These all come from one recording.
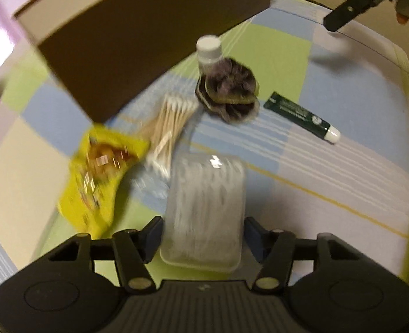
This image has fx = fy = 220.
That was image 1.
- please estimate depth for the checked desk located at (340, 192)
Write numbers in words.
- Eighteen centimetres.
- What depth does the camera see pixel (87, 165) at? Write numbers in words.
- Eighteen centimetres.
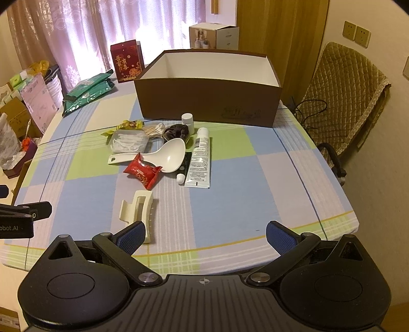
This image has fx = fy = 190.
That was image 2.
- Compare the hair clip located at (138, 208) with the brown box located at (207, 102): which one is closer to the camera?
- The hair clip.
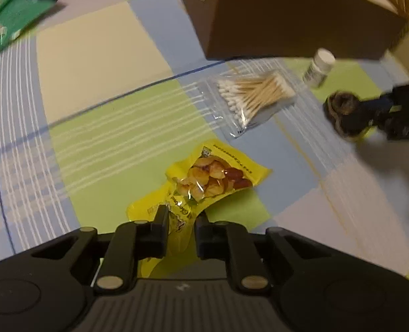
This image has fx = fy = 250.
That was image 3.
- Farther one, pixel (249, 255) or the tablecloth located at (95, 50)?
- The tablecloth located at (95, 50).
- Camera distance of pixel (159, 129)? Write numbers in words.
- Twenty-three centimetres.
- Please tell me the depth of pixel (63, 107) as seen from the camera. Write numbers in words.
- Twenty-two centimetres.
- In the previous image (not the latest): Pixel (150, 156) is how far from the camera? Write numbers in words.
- Thirty-eight centimetres.
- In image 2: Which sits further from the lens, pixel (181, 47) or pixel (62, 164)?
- Pixel (181, 47).
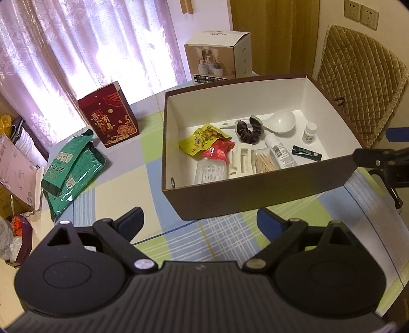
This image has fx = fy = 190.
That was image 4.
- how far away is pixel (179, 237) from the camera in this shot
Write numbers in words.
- Thirty-three centimetres.
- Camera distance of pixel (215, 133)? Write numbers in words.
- Forty-four centimetres.
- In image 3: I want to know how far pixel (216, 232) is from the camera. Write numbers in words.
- Ten centimetres.
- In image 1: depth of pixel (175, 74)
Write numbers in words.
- Twenty-four centimetres.
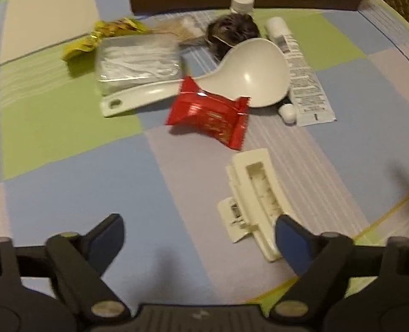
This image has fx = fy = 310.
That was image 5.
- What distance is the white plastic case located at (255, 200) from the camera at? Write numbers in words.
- Twenty-three centimetres.
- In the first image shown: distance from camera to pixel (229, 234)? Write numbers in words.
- Thirteen centimetres.
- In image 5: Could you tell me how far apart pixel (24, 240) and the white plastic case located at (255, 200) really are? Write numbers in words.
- Twenty centimetres.
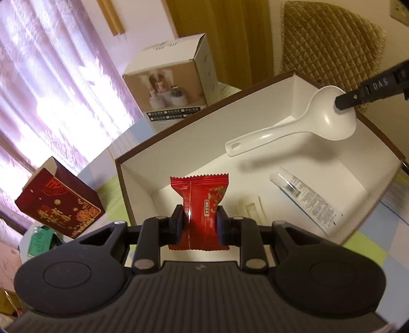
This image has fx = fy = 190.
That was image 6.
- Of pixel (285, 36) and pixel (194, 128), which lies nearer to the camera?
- Pixel (194, 128).
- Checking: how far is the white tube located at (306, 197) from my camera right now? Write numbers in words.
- Twenty-six centimetres.
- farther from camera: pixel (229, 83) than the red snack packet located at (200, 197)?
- Yes.
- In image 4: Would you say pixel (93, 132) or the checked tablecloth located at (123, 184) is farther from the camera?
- Pixel (93, 132).
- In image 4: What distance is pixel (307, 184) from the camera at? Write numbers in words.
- Twenty-eight centimetres.
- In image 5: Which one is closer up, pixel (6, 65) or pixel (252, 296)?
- Pixel (252, 296).
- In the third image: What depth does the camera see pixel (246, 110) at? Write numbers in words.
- Twenty-four centimetres.
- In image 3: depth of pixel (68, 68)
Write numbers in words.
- Twenty-four centimetres.
